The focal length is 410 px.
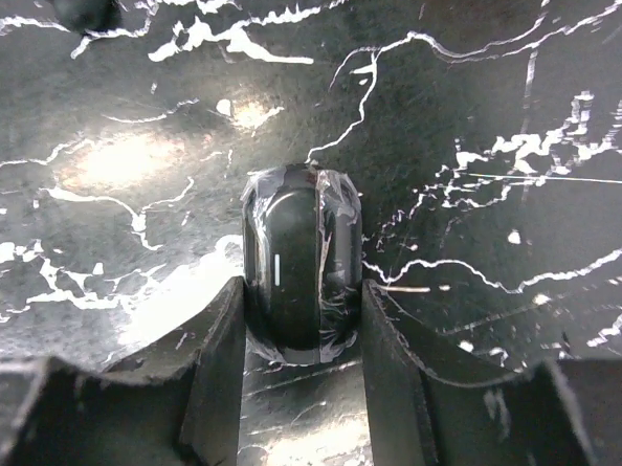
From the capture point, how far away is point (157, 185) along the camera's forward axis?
0.164 meters

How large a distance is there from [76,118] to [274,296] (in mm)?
114

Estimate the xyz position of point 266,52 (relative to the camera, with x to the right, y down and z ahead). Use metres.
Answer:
(-0.018, -0.071, 0.161)

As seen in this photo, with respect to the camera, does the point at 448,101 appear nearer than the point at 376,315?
No

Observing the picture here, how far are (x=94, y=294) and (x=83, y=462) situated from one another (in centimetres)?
15.5

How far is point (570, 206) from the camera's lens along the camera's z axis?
0.161 m

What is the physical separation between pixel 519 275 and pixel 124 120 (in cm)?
17.0

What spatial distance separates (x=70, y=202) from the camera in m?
0.165

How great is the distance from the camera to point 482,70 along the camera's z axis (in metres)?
0.160

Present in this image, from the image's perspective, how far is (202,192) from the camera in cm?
16.4

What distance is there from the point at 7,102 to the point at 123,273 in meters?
0.084

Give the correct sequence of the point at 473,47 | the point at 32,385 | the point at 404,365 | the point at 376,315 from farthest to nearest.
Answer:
the point at 473,47
the point at 376,315
the point at 404,365
the point at 32,385

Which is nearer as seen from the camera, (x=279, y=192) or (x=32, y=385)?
(x=32, y=385)

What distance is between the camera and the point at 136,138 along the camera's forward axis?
0.537ft

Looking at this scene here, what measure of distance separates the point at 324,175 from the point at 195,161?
0.062 metres

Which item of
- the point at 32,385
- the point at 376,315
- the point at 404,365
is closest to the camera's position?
the point at 32,385

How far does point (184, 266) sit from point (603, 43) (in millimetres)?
187

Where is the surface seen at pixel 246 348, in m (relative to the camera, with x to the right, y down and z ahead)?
(-0.013, 0.024, 0.085)

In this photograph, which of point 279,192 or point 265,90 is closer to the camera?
point 279,192

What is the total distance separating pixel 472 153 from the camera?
0.528 ft

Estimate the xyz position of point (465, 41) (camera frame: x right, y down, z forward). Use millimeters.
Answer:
(60, -75, 159)

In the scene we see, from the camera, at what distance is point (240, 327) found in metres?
0.097

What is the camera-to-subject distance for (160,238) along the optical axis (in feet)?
0.541
